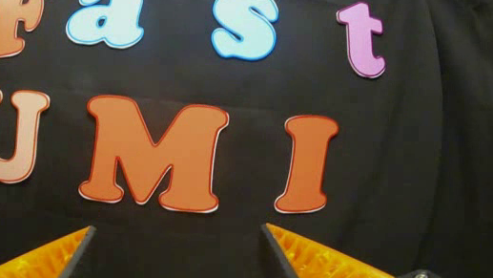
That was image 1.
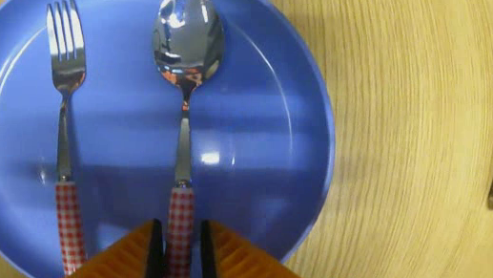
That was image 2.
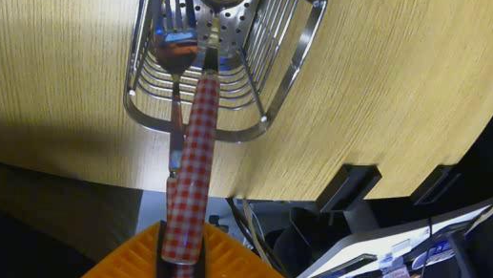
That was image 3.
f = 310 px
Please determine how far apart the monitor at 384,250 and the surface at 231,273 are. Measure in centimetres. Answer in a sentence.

In the real scene, the monitor at 384,250 and the surface at 231,273 are separated by 51.5 centimetres, point to point.

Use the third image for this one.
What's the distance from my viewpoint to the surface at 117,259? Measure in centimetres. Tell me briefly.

The surface at 117,259 sits 10.3 centimetres from the camera.

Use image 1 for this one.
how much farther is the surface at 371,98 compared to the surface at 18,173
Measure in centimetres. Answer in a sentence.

The additional distance from the camera to the surface at 371,98, beyond the surface at 18,173, is 17.6 centimetres.

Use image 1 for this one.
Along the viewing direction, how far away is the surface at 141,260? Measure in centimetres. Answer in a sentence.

The camera is separated from the surface at 141,260 by 71.8 centimetres.

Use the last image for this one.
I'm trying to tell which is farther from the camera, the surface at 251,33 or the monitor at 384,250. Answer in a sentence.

Comparing the monitor at 384,250 and the surface at 251,33, the more distant object is the monitor at 384,250.

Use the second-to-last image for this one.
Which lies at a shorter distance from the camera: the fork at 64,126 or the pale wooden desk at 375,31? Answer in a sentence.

Comparing the fork at 64,126 and the pale wooden desk at 375,31, the smaller distance from the camera belongs to the fork.

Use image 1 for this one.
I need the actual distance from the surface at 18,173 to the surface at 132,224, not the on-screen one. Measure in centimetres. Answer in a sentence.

Measured in 3D, the distance from the surface at 18,173 to the surface at 132,224 is 34.4 centimetres.

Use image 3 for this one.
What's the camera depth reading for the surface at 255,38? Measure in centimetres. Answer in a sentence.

Measured from the camera, the surface at 255,38 is 21.4 centimetres away.

